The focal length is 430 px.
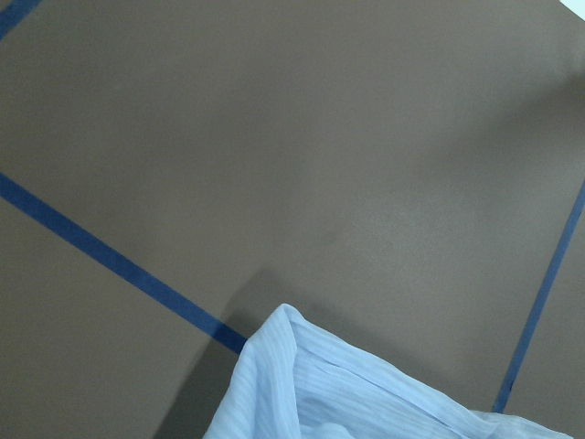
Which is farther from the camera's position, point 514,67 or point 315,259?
point 514,67

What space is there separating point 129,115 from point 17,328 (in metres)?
0.129

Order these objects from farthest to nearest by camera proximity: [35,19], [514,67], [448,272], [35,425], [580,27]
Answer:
[580,27] > [514,67] > [448,272] > [35,19] > [35,425]

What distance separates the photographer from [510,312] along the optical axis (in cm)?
32.1

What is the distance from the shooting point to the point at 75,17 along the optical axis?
9.64 inches

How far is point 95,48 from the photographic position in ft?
0.809

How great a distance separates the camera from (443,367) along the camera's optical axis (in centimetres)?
29.5

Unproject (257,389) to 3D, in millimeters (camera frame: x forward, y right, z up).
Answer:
(235, -20, -92)

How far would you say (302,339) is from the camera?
9.86 inches

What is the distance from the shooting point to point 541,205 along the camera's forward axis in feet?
1.136

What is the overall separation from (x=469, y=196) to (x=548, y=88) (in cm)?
13.8

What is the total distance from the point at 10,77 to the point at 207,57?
11.0 cm

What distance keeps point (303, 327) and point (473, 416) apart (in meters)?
0.137

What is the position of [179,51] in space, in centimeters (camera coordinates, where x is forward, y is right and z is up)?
(26.3, -7.0, 10.6)

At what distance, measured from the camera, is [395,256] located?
295 millimetres

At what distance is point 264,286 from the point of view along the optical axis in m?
0.260

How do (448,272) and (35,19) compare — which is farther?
(448,272)

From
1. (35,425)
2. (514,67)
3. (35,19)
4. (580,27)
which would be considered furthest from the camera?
(580,27)

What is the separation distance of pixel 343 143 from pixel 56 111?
176mm

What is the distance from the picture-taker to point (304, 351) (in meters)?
0.250

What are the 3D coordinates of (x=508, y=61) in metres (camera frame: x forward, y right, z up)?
(0.356, 0.181, 0.135)

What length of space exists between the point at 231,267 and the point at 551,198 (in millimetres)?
272

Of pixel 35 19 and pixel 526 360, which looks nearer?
pixel 35 19
